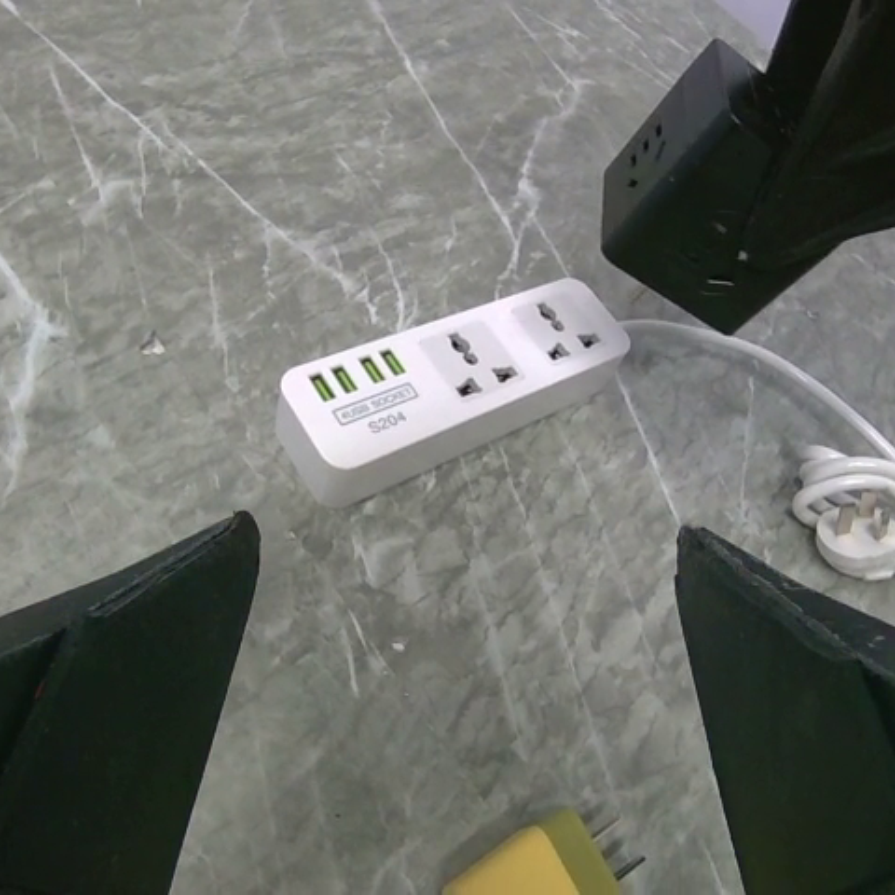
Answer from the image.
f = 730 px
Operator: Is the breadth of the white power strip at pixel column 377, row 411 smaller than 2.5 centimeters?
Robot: no
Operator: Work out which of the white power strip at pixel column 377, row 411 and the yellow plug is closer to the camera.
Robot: the yellow plug
